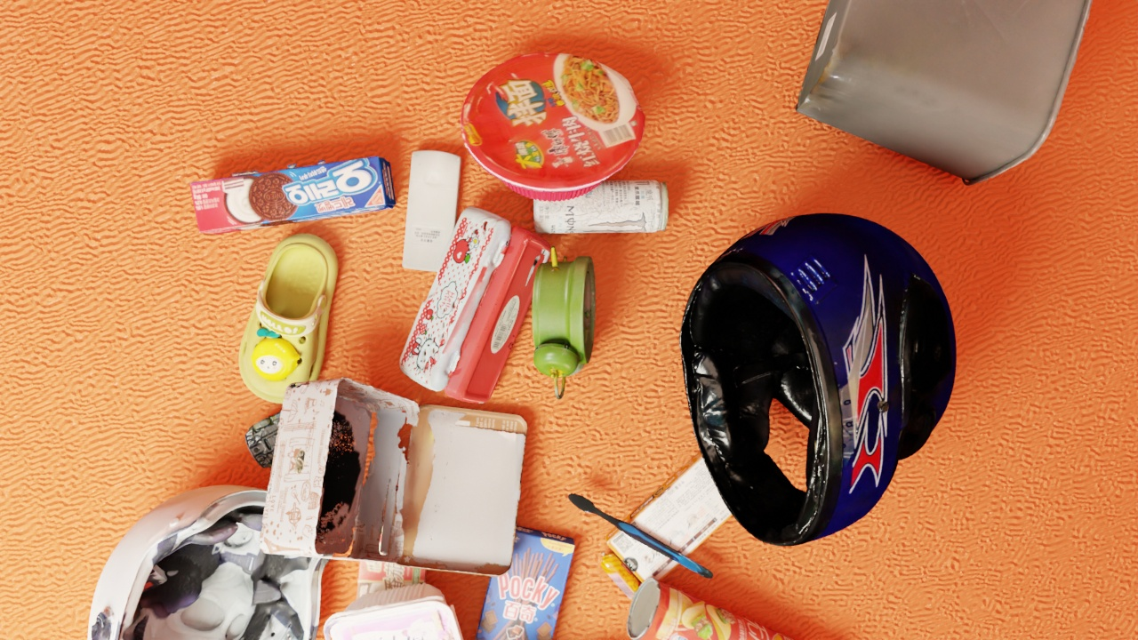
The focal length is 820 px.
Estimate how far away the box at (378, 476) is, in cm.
86.7
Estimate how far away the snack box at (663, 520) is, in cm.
93.4
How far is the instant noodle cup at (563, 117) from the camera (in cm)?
87.3
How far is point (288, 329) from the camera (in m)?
0.846
